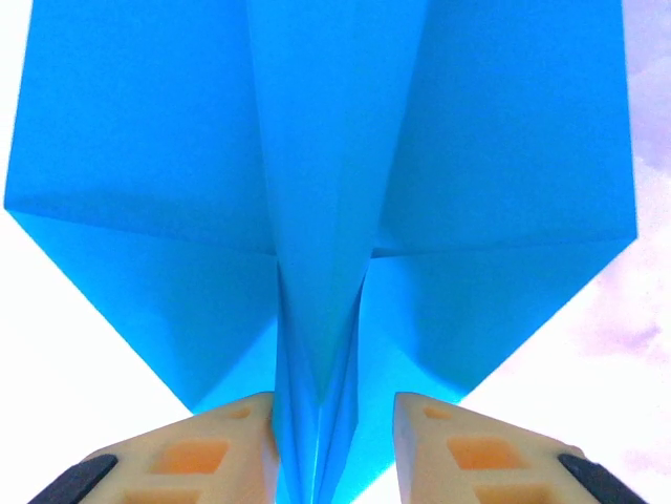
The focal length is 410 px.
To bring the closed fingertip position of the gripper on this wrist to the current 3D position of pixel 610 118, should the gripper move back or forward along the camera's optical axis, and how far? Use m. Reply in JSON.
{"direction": "back", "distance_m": 0.021}

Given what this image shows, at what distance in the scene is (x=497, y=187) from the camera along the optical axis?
8.4 centimetres

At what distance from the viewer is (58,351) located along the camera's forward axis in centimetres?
11.4

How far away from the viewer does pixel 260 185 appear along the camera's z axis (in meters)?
0.089

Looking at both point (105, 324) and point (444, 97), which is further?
point (105, 324)

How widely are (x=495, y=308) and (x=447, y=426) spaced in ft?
0.094

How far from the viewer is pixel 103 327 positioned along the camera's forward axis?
4.41 inches

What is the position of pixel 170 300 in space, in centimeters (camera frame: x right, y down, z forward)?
(-3.4, 0.9, 8.5)

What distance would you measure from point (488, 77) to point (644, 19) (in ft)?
0.137

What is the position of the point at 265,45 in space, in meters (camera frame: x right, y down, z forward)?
(-0.014, -0.041, 0.080)

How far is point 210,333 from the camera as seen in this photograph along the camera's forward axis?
0.091 m

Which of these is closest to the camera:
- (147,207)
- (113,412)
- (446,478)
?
(446,478)

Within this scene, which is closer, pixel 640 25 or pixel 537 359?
pixel 640 25

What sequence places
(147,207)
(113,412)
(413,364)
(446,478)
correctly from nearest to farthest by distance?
(446,478) < (147,207) < (413,364) < (113,412)

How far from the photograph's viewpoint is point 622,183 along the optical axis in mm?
73

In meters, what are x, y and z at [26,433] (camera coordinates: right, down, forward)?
(-0.094, 0.053, 0.124)

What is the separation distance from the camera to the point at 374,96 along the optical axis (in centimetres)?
8.4

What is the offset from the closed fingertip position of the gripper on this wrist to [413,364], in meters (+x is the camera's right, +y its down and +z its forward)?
(0.018, -0.009, 0.008)

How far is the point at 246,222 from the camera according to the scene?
89 mm

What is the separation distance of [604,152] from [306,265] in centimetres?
6.0

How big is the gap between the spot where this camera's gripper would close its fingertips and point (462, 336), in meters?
0.033

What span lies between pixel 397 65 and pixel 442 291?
0.049m

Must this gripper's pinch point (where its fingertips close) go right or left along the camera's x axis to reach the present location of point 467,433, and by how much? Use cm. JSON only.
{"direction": "right", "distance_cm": 2.2}

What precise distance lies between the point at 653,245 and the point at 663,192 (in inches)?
0.56

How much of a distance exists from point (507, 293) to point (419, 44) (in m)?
0.055

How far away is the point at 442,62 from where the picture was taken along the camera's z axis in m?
0.085
